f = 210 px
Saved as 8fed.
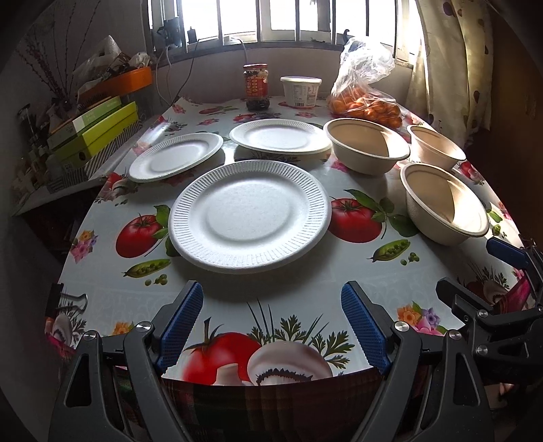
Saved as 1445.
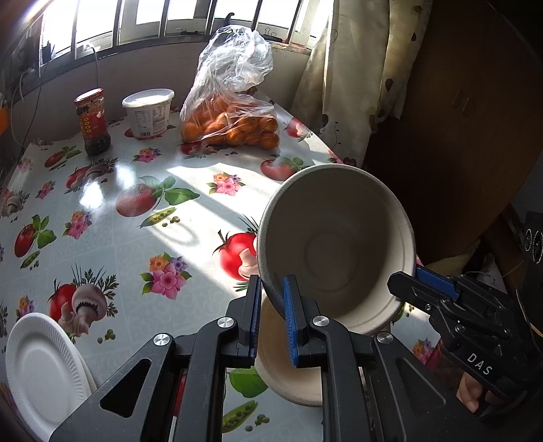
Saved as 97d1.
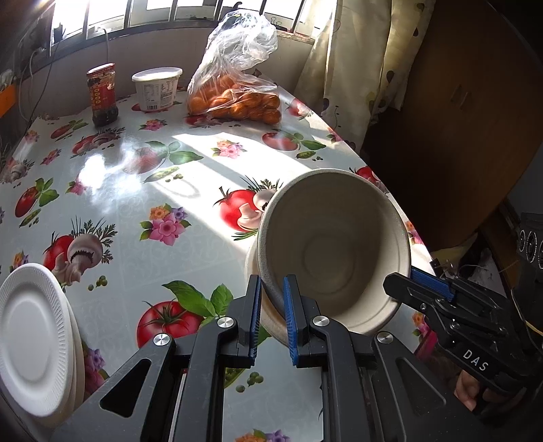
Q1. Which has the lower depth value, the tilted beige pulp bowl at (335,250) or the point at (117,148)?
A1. tilted beige pulp bowl at (335,250)

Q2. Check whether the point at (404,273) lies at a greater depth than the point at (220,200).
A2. no

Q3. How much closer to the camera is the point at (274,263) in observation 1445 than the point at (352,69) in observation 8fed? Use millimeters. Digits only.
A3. 251

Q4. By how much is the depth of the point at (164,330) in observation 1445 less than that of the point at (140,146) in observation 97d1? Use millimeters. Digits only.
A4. 108

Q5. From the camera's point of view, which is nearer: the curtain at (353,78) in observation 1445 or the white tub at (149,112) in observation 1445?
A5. white tub

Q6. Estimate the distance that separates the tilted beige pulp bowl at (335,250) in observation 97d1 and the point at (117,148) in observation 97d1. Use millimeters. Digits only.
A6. 367

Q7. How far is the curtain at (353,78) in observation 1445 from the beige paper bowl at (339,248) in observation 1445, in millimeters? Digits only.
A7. 511

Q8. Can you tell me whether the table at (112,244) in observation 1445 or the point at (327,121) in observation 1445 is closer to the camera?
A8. table at (112,244) in observation 1445

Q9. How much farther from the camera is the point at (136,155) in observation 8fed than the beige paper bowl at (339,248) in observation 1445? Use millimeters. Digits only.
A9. 168

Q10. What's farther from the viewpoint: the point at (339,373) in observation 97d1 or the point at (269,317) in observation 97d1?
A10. point at (269,317) in observation 97d1

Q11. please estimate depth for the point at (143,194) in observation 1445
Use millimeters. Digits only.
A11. 270

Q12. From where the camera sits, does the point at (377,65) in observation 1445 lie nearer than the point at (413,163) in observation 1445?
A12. yes

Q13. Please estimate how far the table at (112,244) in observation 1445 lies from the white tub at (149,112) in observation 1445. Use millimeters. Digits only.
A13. 277

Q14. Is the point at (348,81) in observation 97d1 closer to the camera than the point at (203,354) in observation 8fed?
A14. no

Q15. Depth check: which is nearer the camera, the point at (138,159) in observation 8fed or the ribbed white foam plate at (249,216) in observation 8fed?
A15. ribbed white foam plate at (249,216) in observation 8fed

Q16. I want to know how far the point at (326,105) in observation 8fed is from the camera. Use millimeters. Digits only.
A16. 552

